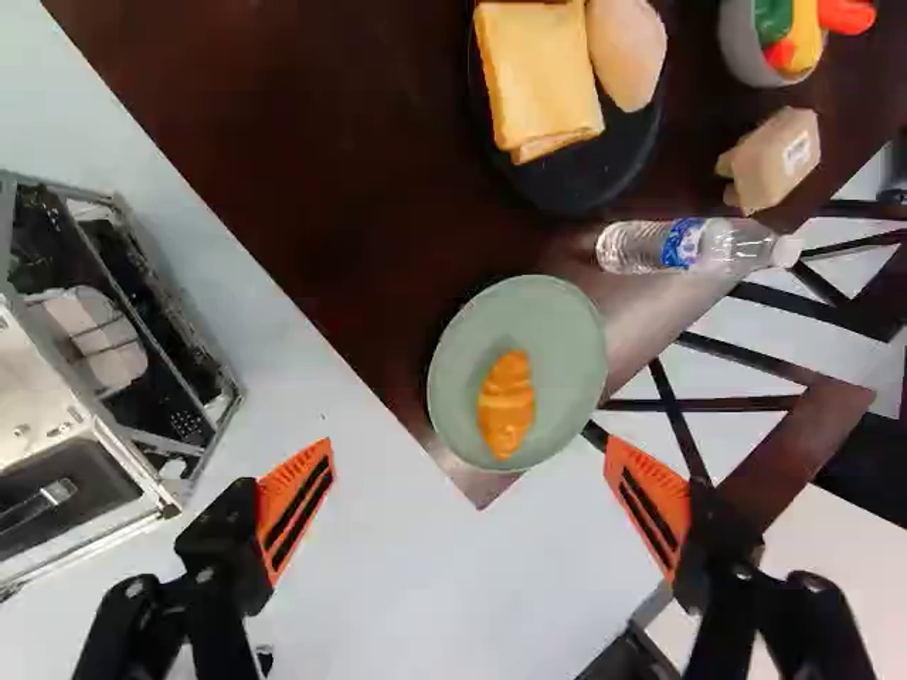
### If your backpack had only a little room left, which would be easier to squeeze in: the round green plate at [556, 315] or the orange curved croissant?
A. the round green plate
B. the orange curved croissant
B. the orange curved croissant

### When packing a bag, which of the orange curved croissant or the round green plate at [556, 315] is the less bulky item to fit in?
A. the round green plate
B. the orange curved croissant
B. the orange curved croissant

